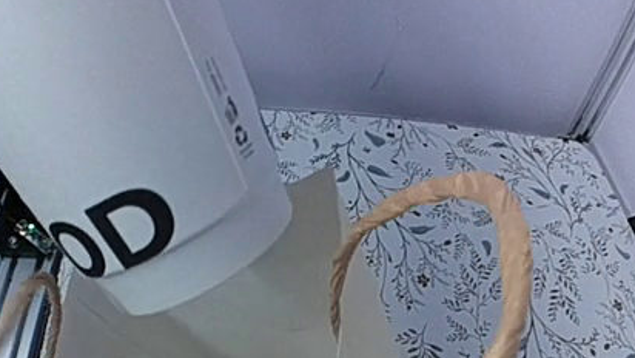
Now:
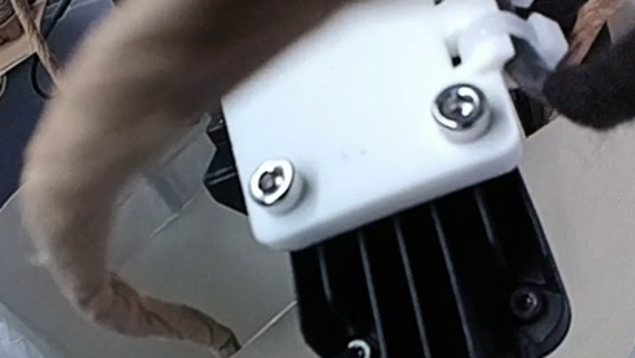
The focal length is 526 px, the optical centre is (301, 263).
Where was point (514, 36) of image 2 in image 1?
moved
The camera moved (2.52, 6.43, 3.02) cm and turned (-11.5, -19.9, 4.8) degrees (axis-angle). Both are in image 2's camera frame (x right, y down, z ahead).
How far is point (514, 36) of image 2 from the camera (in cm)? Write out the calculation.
Match in image 1: it moved, so can't triangulate
Depth ≈ 6.0 cm
